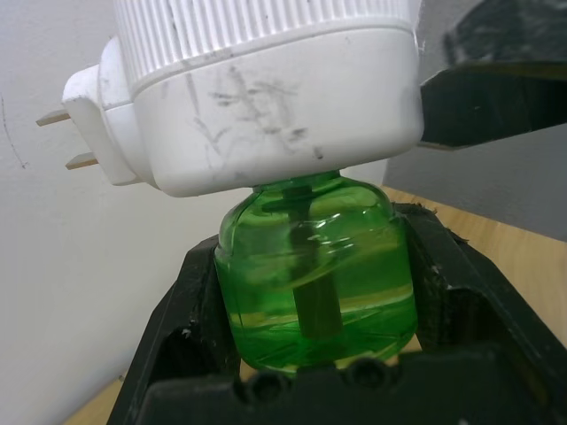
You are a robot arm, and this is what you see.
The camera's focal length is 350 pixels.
Estimate how far from the lens the green bottle at column 316, row 270 is. [centimeters] No need to be exact. Just the number.
7
Give me the direct distance from point column 343, row 161 to point column 378, row 318. [centimeters] No need to be exact. Just the number.
3
Point column 343, row 161 closer than 10 cm to the lens? Answer yes or no.
yes
Measure point column 108, row 103 to the green bottle at column 316, row 270, straight line. [centimeters] No need to be exact. Just the number.
5
distance from camera to point column 378, row 318 (centimeters)? No need to be exact. Just the number.
7
Say the depth of point column 3, row 266. [centimeters] No need to be exact. Just the number.
16
